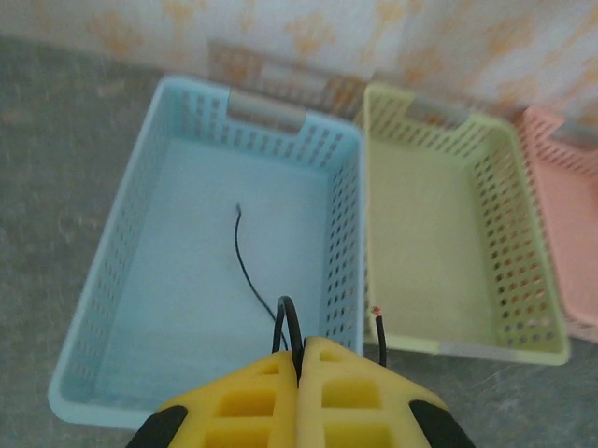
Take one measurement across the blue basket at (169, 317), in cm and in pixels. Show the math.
True size: about 21.1 cm
Edge pixels: (100, 239), (363, 318)
Size in pixels = sqrt((363 - 100)^2 + (318 - 239)^2) = 275 px
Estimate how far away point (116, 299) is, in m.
0.317
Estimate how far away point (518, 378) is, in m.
0.413
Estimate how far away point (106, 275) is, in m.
0.278
